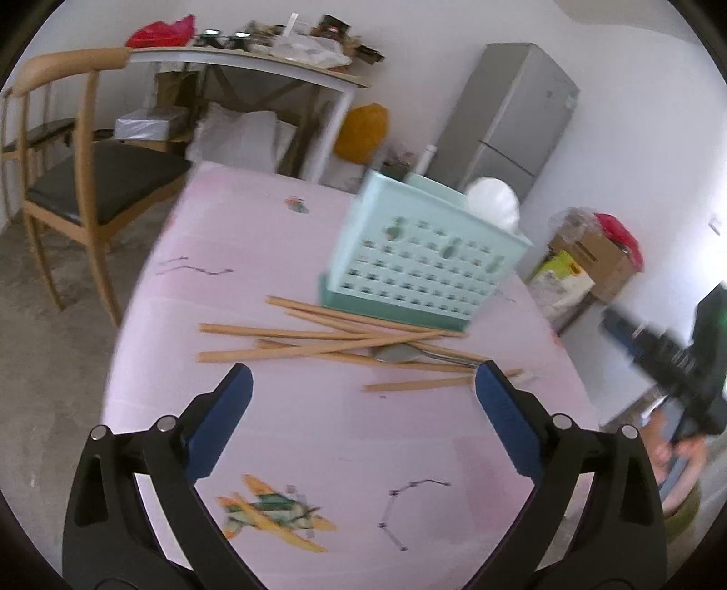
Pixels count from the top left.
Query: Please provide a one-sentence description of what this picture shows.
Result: The picture shows a mint-green perforated basket, several thin wooden sticks and a metal spoon on a pink table, with a gripper in the foreground and a chair, a cluttered second table and a grey refrigerator in the background.
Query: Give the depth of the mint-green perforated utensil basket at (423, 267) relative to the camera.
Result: The mint-green perforated utensil basket at (423, 267) appears at a camera distance of 25.7 cm.
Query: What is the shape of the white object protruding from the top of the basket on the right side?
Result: The visible part of the white object is rounded.
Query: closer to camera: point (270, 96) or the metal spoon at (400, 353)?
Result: The nearer to the camera, of point (270, 96) and the metal spoon at (400, 353), is the metal spoon at (400, 353).
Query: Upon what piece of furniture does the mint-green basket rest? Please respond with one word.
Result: Table
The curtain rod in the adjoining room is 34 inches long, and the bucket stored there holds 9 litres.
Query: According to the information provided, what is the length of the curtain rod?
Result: 34 inches
